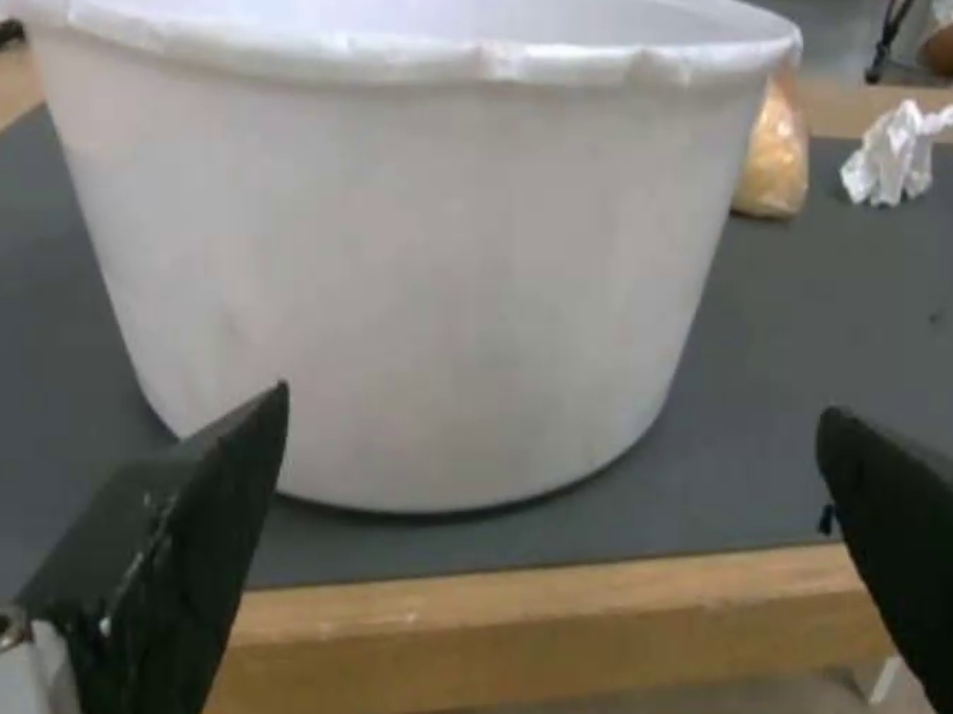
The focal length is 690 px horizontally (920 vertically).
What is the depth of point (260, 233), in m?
0.15
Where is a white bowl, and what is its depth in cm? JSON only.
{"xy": [400, 212], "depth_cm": 15.1}
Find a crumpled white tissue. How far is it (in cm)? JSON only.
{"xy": [901, 150], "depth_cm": 44.1}
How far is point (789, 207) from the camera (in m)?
0.40
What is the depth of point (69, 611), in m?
0.08
